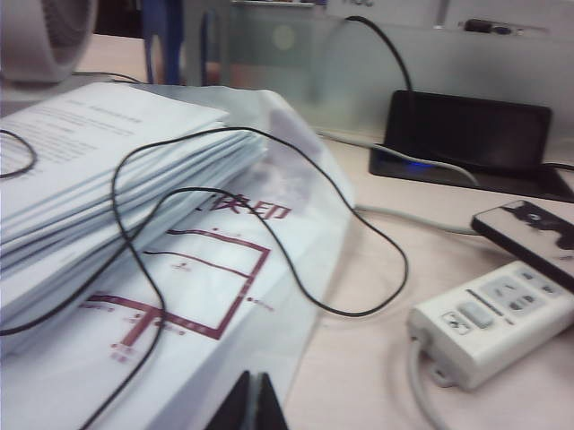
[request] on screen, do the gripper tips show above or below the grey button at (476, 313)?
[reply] below
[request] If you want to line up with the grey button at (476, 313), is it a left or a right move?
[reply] right
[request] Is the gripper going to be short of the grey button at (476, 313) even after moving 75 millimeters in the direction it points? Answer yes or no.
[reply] yes
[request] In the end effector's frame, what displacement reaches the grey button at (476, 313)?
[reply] 131 millimeters right, 113 millimeters down, 147 millimeters forward
